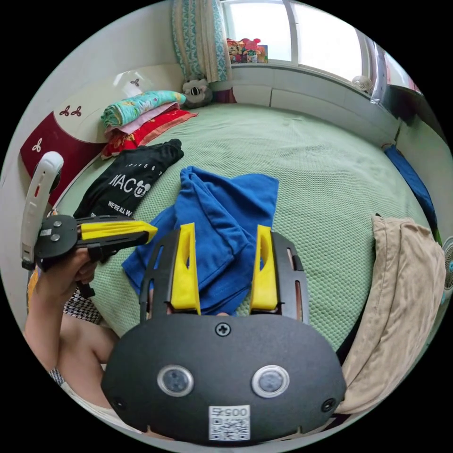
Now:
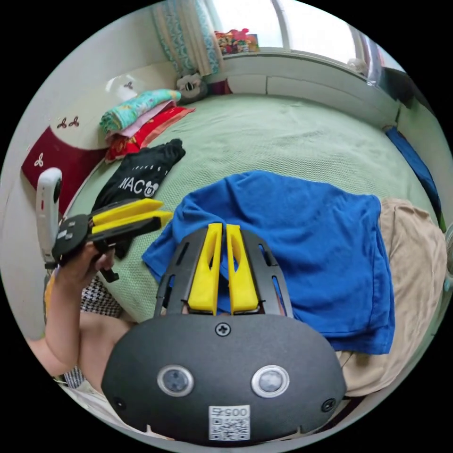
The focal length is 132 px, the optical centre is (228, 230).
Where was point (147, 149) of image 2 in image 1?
[144, 148]
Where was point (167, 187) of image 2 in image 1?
[160, 188]
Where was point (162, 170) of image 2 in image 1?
[156, 170]
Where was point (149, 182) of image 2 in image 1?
[141, 182]
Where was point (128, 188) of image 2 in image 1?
[118, 185]
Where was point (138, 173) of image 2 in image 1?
[131, 171]
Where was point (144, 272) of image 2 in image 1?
[126, 281]
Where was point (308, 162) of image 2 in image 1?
[311, 174]
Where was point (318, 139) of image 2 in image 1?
[321, 153]
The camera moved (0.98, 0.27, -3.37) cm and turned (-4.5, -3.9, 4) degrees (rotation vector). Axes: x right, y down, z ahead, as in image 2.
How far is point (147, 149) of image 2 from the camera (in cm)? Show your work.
Same point in image 1: (144, 148)
Lens distortion: too large to triangulate
Depth ≈ 41.9 cm
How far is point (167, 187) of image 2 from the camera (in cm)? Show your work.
Same point in image 1: (160, 188)
Lens distortion: too large to triangulate
Depth ≈ 36.3 cm
